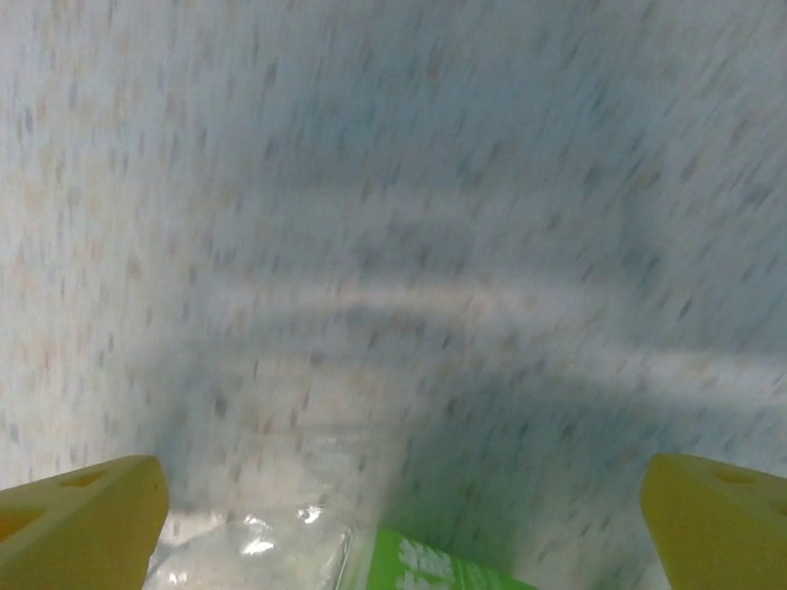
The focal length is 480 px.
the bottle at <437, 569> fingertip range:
3 cm
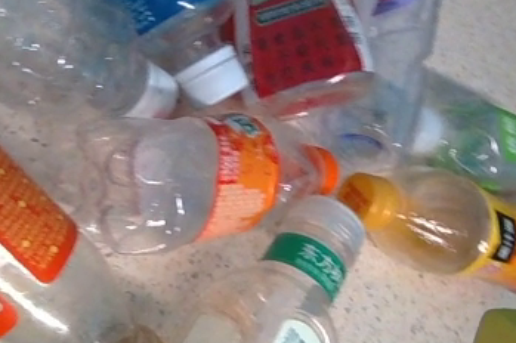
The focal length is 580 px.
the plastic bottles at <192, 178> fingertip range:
13 cm
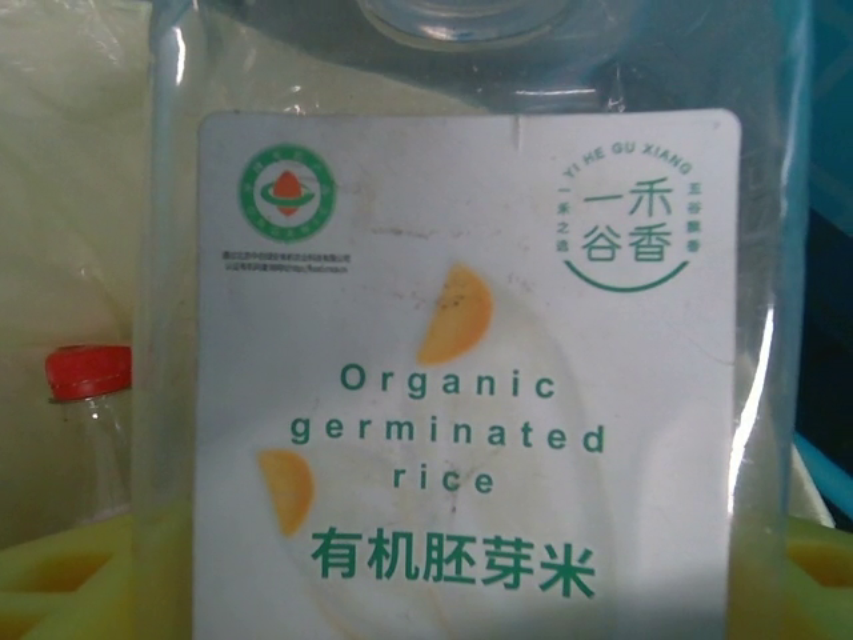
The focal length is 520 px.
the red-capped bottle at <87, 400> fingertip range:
16 cm
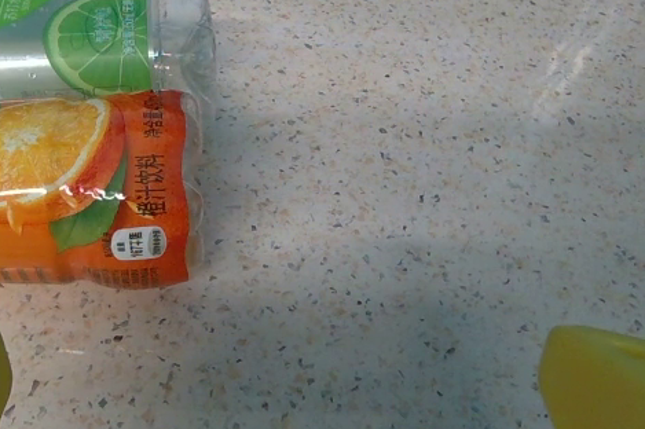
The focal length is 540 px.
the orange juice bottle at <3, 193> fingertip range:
9 cm
